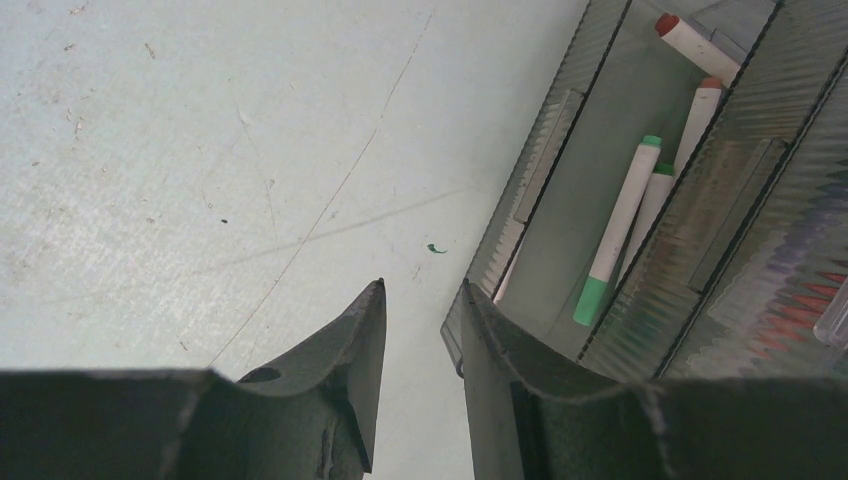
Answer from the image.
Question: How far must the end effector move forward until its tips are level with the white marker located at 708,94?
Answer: 14.7 cm

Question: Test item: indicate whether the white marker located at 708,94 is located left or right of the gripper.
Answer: right

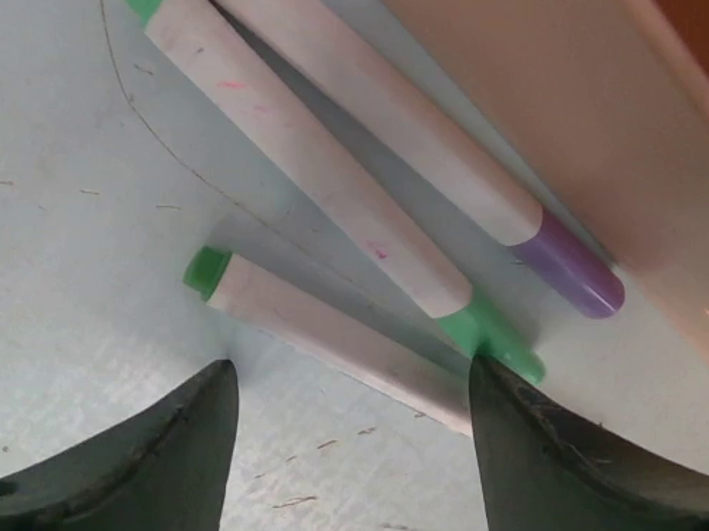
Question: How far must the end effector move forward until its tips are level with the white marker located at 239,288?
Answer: 0.5 cm

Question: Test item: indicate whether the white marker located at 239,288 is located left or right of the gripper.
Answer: left

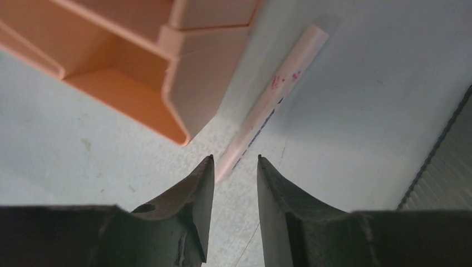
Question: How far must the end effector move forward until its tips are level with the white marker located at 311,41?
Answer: 4.1 cm

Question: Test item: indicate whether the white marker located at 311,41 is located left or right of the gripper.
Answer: right

